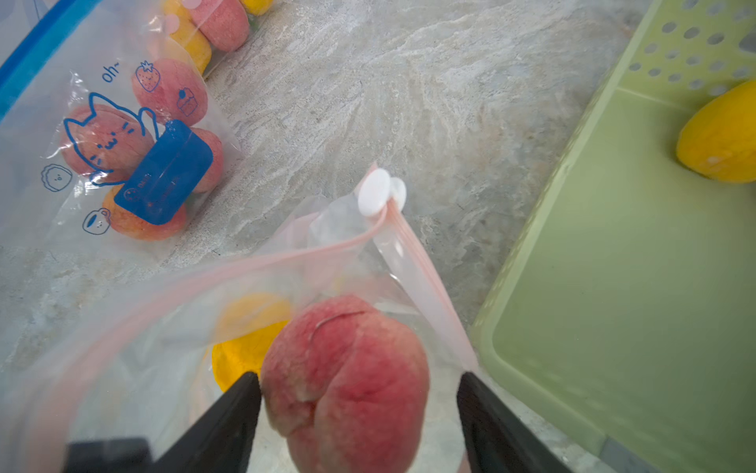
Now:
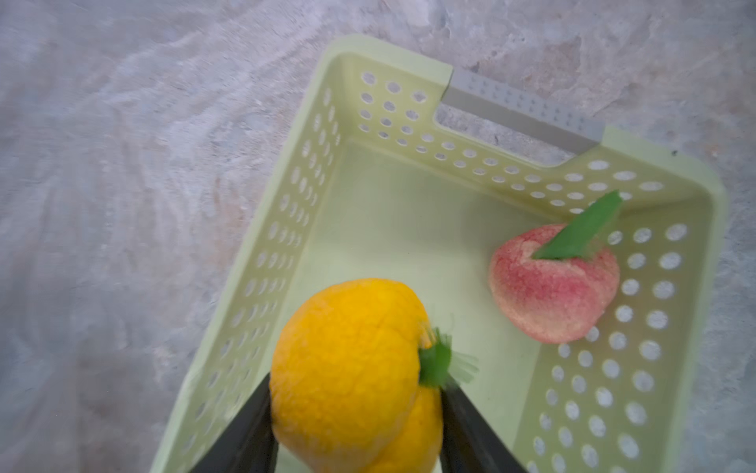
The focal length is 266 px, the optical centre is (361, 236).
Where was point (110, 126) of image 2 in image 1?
[402, 69]
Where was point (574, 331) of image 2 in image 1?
out of view
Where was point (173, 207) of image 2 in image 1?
[444, 123]
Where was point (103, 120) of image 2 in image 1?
[397, 65]
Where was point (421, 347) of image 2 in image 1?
moved
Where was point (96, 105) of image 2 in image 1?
[394, 56]
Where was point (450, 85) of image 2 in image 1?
out of view
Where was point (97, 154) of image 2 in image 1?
[391, 85]
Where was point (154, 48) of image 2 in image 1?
[437, 24]
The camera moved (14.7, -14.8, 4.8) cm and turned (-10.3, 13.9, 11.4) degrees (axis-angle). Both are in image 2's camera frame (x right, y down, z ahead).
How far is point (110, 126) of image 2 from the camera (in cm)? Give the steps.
Match in image 1: (402, 69)
Lens distortion: small, but non-square pixels can throw off triangulation
Depth by eye ≈ 22.3 cm
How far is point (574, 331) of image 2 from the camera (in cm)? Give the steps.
Match in image 1: out of view, so can't triangulate
Depth by eye ≈ 15.2 cm
